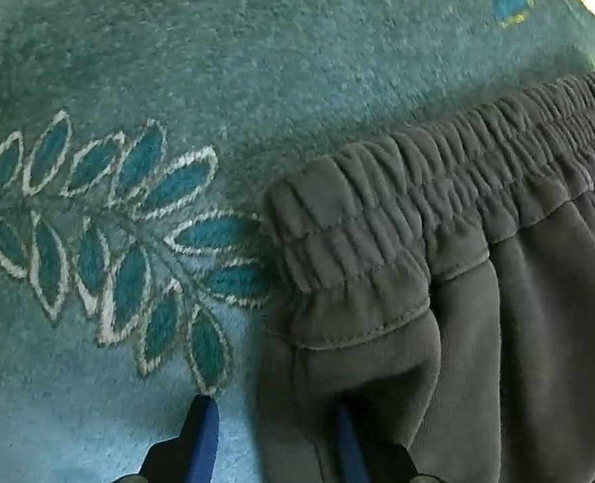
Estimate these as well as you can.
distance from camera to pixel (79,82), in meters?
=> 0.101 meters.
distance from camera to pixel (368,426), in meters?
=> 0.097 meters.
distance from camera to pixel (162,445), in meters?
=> 0.086 meters.
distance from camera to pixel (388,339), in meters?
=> 0.106 meters.
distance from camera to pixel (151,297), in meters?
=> 0.106 meters.
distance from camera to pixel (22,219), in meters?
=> 0.095 meters.
